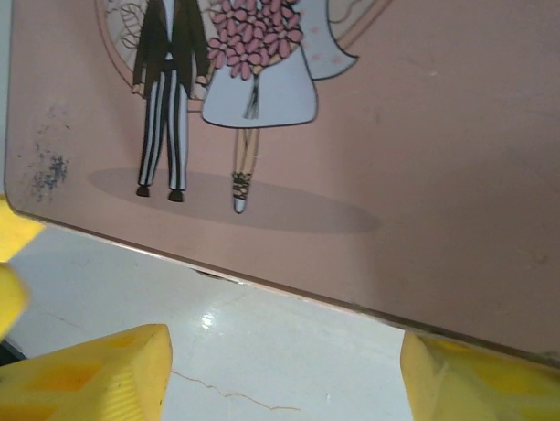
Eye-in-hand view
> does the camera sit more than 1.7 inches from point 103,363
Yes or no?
Yes
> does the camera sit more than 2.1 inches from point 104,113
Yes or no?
Yes
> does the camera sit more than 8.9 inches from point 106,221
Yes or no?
No
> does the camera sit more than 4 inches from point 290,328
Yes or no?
Yes
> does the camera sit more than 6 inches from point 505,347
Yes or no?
No
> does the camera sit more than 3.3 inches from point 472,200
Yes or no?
No
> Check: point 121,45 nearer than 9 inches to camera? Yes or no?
Yes
